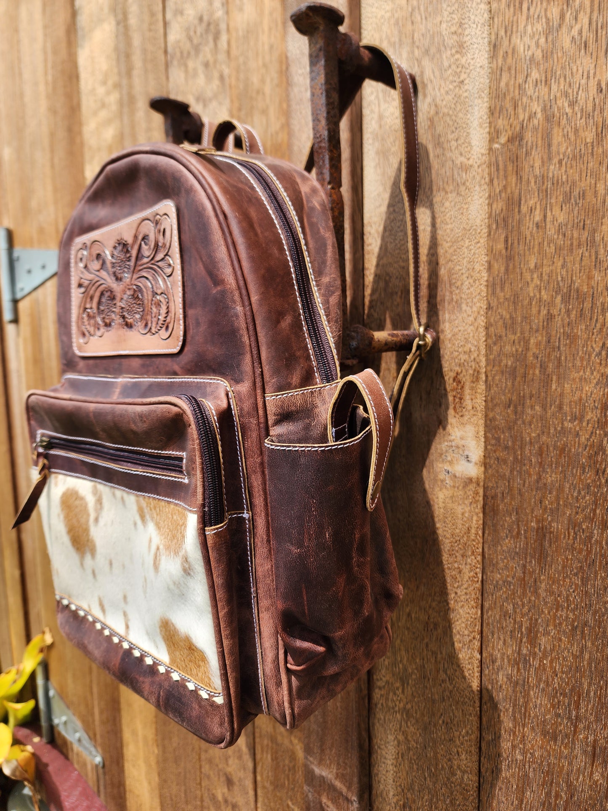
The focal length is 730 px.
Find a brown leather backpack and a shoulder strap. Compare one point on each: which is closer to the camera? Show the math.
Brown leather backpack: pixel (216, 435), depth ≈ 43.5 cm
Shoulder strap: pixel (410, 220), depth ≈ 48.7 cm
Depths: 43.5 < 48.7
Closer: brown leather backpack
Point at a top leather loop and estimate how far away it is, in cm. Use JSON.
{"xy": [242, 131], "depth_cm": 54.5}
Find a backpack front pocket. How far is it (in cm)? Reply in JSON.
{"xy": [142, 546], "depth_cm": 48.8}
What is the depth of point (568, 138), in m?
0.444
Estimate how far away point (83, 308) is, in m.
0.585
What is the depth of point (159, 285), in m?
0.495
